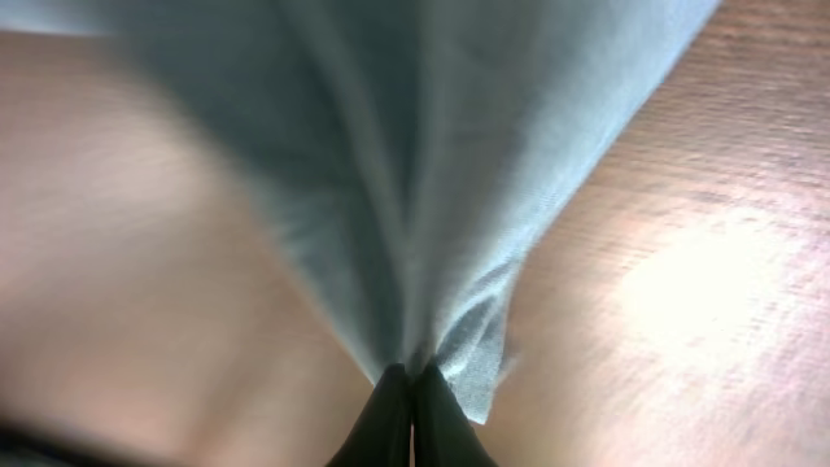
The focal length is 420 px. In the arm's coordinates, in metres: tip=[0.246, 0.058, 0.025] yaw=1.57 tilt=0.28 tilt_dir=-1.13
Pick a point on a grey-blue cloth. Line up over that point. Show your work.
Grey-blue cloth: at (416, 118)
Where the gripper would land: (437, 306)
Gap right in the picture ≈ -0.008 m
Gap up in the picture ≈ 0.051 m
Picture right, in the arm's axes = (cos(yaw), sin(yaw)) = (cos(1.57), sin(1.57)) = (0.001, 1.000)
Picture up, in the arm's axes = (-sin(yaw), cos(yaw)) = (-1.000, 0.001)
Move = gap right · picture right + gap up · picture up = -0.008 · (0.001, 1.000) + 0.051 · (-1.000, 0.001) = (-0.051, -0.008) m
Target = tip + move = (0.246, 0.058) + (-0.051, -0.008) = (0.195, 0.050) m
Distance to move = √((-0.051)² + (-0.008)²) = 0.052 m
Lined up to begin with (within 0.02 m)? 0.052 ≥ 0.02, so no
